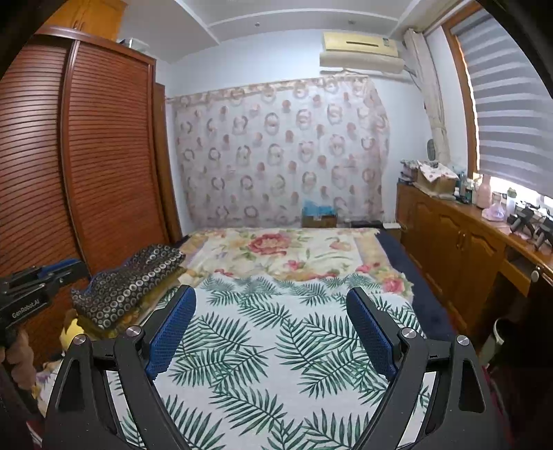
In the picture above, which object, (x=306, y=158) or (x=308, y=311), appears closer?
(x=308, y=311)

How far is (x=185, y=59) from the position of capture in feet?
5.543

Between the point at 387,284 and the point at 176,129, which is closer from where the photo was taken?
the point at 387,284

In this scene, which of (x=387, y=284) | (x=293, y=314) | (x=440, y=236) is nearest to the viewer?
(x=293, y=314)

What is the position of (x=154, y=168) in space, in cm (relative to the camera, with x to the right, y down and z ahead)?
(-75.9, -39.8, 119.4)

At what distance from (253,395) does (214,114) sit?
7.313 feet

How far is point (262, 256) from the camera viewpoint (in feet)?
3.916

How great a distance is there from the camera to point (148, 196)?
1163mm

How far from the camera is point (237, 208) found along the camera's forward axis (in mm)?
2188

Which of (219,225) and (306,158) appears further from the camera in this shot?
(219,225)

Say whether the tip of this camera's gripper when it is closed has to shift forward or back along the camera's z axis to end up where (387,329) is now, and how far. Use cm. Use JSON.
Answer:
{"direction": "back", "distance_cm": 5.7}

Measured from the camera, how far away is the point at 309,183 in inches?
79.37

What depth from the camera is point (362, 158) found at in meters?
1.839

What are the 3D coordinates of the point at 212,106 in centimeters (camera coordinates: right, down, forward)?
(-60.3, -125.4, 185.0)

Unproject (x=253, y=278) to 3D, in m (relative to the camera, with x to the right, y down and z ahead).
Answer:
(-0.080, 0.217, 0.923)

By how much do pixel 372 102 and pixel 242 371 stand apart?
87.85 inches

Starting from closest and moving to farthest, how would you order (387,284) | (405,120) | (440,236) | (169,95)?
(387,284)
(440,236)
(405,120)
(169,95)

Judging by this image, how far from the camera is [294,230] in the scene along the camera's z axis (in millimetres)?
1497

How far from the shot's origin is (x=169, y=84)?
180.7 centimetres

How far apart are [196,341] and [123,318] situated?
0.512 feet

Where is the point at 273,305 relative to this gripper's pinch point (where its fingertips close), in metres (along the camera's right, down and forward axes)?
(0.004, 0.124, 0.304)

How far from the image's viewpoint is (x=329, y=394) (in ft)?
0.740

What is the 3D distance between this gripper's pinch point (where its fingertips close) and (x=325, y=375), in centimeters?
24.1

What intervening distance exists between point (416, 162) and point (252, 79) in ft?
5.700

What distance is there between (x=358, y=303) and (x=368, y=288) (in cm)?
71.3

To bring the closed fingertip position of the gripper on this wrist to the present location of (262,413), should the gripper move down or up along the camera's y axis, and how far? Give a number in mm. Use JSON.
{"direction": "down", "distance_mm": 211}

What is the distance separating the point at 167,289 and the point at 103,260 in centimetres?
64.3
